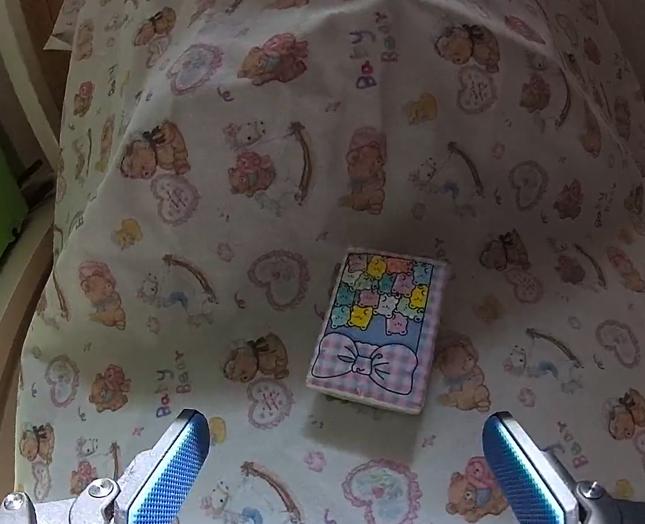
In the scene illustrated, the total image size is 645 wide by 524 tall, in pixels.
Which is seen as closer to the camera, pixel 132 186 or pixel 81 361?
pixel 132 186

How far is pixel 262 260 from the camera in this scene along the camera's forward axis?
0.634 ft

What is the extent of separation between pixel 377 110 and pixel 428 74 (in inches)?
1.34

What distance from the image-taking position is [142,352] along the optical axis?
0.194 m

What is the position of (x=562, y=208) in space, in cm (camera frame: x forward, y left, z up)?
(21.0, -16.9, 4.4)

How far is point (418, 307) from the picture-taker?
0.504 feet

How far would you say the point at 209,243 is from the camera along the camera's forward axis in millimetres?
185

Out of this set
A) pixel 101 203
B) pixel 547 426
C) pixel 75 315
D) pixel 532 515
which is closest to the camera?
pixel 532 515

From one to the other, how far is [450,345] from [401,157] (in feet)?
0.342

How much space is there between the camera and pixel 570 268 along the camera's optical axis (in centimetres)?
20.1

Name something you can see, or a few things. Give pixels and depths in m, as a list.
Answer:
- bear-print tablecloth [287, 159]: 0.171 m
- small box [378, 333]: 0.151 m

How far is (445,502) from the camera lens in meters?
0.121

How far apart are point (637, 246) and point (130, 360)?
38.9 cm

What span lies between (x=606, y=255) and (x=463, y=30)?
19.1 cm

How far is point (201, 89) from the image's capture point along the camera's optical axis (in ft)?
0.493

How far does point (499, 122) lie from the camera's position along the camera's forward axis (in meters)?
0.176

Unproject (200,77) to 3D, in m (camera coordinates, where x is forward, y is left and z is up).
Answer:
(0.152, 0.060, 0.093)
